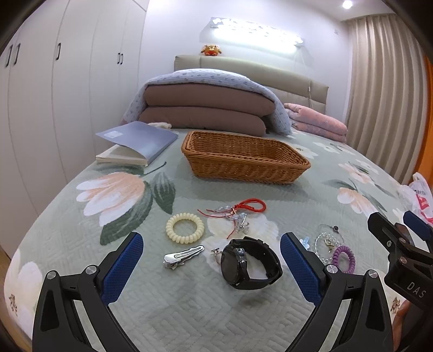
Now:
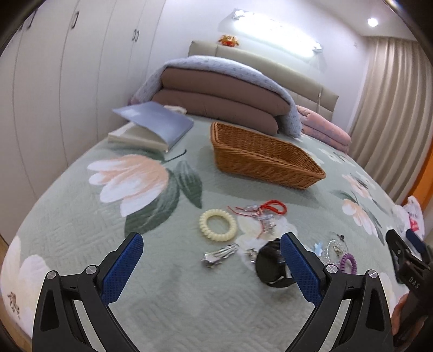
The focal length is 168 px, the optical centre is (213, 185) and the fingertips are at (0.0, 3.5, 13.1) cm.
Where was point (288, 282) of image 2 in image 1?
[254, 283]
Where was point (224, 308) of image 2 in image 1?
[183, 309]
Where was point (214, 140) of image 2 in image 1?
[184, 147]
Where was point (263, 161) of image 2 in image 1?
[235, 160]
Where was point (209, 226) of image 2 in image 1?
[176, 229]
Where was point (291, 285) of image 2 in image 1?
[265, 287]
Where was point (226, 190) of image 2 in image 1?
[201, 195]
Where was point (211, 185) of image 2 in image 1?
[185, 191]
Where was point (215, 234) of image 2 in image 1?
[179, 236]
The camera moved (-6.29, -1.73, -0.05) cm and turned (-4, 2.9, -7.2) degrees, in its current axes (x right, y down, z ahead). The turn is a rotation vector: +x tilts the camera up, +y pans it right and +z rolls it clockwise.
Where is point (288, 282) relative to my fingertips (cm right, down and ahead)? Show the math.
Match in image 1: (254, 283)
Lens distortion: too large to triangulate
Depth ≈ 15.3 cm
Right of the camera ≈ 8.6 cm
Down from the camera ≈ 11.0 cm
From the fingertips = (right, down, depth) − fingertips = (8.6, 11.0, 15.3) − (0.0, 3.5, 13.1) = (8.6, 7.5, 2.2) cm
Between the fingers? no
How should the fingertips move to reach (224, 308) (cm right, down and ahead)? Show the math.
Match in image 1: (183, 309)
Lens distortion: too large to triangulate
Depth ≈ 13.9 cm
Right of the camera ≈ 1.1 cm
Down from the camera ≈ 12.7 cm
From the fingertips = (right, down, depth) − fingertips = (1.1, 12.7, 13.9) − (0.0, 3.5, 13.1) = (1.1, 9.2, 0.8) cm
Between the fingers? no
